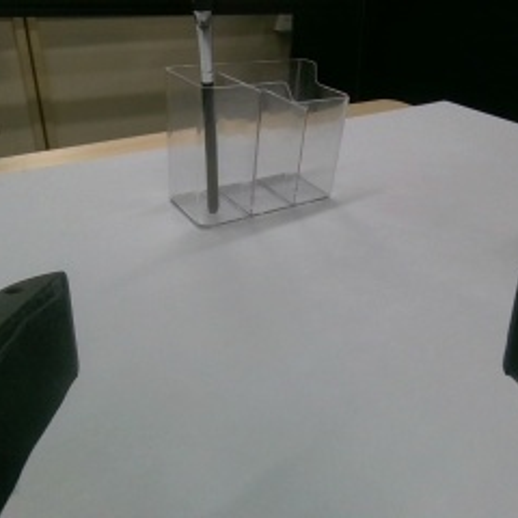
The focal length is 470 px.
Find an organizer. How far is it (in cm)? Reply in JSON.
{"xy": [279, 113], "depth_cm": 32.1}
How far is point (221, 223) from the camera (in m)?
0.343
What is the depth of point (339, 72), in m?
1.490
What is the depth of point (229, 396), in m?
0.214
